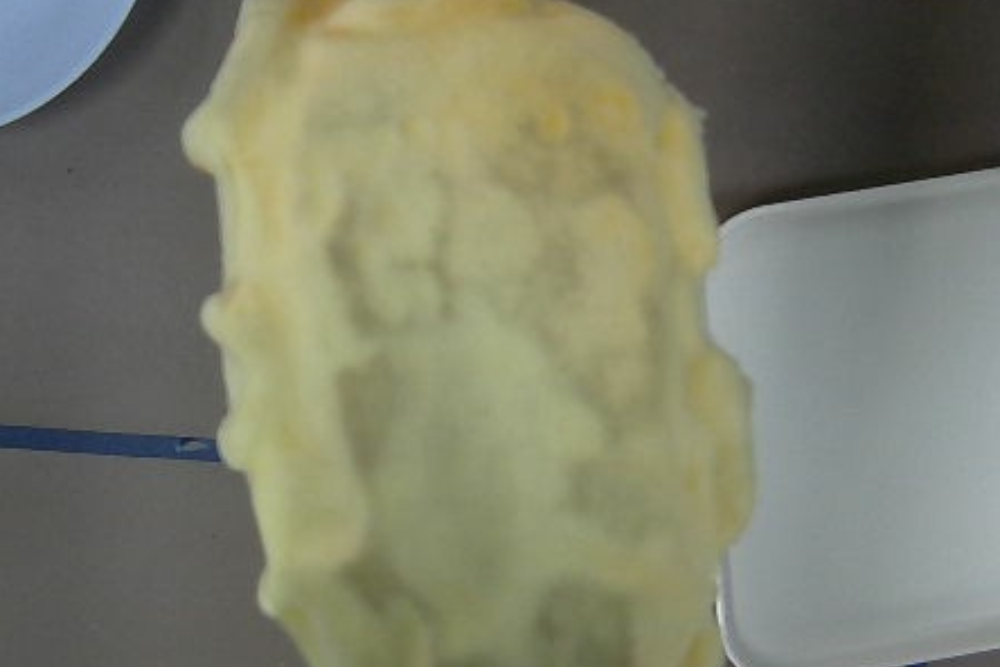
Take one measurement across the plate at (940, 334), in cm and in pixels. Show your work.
True size ≈ 22.1 cm
Opposite edges: (927, 181), (942, 656)
Size in the image = √((942 - 927)² + (656 - 181)²) = 475 px
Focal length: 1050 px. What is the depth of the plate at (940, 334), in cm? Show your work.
Depth = focal length · true size / size in the image = 1050 · 22.1 / 475 = 48.9 cm
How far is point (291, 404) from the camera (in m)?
0.121
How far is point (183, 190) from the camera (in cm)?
41.2
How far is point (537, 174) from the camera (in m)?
0.120
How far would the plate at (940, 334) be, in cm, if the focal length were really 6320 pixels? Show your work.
Depth = focal length · true size / size in the image = 6320 · 22.1 / 475 = 294.0 cm
